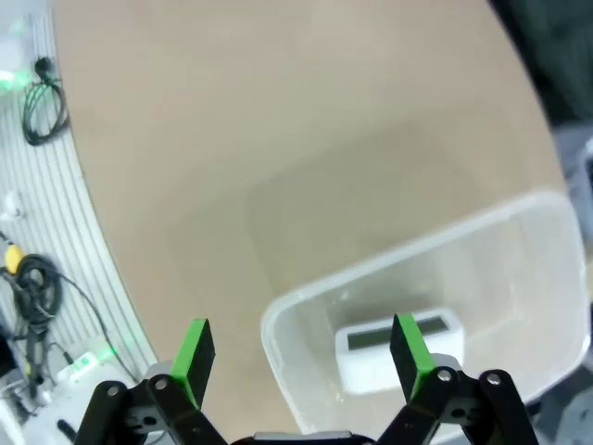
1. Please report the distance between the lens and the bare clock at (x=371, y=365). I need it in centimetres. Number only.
31.5
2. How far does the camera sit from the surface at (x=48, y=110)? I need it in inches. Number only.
21.4
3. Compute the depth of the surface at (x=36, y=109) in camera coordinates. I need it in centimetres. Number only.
54.5
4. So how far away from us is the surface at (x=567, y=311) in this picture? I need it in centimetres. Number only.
27.8
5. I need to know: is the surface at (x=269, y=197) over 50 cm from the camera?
No
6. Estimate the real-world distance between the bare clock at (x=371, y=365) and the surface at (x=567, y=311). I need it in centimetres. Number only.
23.1
